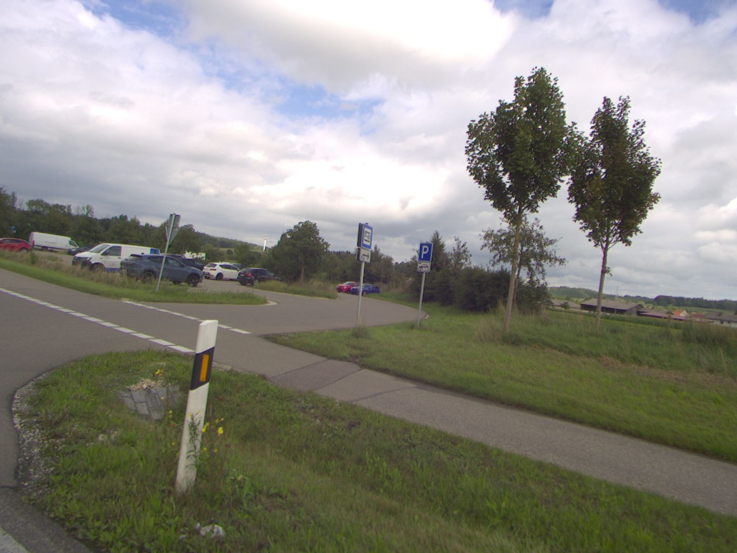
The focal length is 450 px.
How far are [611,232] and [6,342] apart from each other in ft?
51.6

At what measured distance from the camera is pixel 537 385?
27.5 ft

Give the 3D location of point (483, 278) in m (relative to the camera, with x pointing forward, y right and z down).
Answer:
(25.60, 6.53, 0.13)

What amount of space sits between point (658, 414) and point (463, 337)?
19.9ft

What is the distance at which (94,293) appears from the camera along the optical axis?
16.3 metres

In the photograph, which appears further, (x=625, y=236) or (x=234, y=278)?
(x=234, y=278)

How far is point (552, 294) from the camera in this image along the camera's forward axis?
21.6 metres

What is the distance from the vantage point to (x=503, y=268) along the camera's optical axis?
963 inches

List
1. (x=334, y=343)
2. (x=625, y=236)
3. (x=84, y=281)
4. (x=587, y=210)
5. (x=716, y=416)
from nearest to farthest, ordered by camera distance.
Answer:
(x=716, y=416)
(x=334, y=343)
(x=625, y=236)
(x=587, y=210)
(x=84, y=281)

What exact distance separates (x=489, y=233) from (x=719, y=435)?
17676 mm

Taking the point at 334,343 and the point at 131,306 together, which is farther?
the point at 131,306

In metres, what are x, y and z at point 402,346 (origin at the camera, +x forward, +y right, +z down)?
(10.71, 0.81, 1.59)

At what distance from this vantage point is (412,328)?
600 inches

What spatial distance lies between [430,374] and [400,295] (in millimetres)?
37181

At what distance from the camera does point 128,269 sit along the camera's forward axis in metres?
23.9

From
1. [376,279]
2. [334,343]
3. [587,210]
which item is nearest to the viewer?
[334,343]

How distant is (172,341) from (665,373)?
33.8 feet

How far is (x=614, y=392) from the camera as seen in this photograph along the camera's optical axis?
8.23 m

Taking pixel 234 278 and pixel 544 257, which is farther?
pixel 234 278

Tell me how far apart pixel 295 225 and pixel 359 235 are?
29941 millimetres

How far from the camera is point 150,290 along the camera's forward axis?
17.9m

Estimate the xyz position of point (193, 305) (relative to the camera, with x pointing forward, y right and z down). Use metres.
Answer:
(16.03, -6.12, 0.98)

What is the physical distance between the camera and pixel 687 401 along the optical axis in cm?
790
